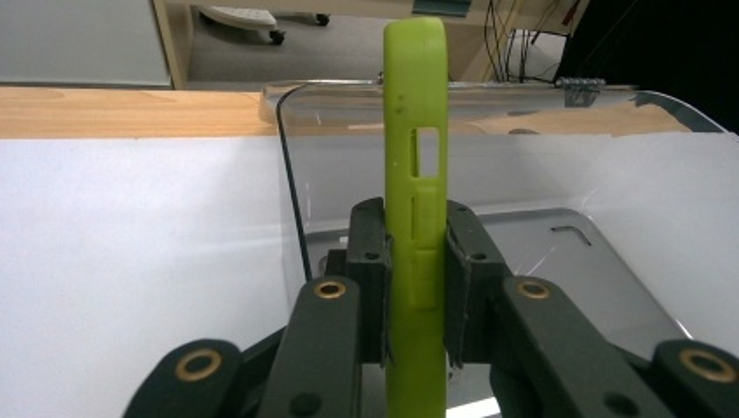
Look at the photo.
distant one of the point at (84, 91), the point at (307, 187) - the point at (84, 91)
the point at (647, 68) / the point at (307, 187) distance - 139.7 cm
the point at (454, 187) vs the point at (598, 74) farther - the point at (598, 74)
the point at (365, 108) depth from viewpoint - 17.1 cm
the point at (239, 42) distance from viewpoint - 171.0 cm
measured distance the point at (365, 108) to the point at (454, 187) - 11.7 cm
the point at (647, 68) depth (from camera) - 120.3 cm
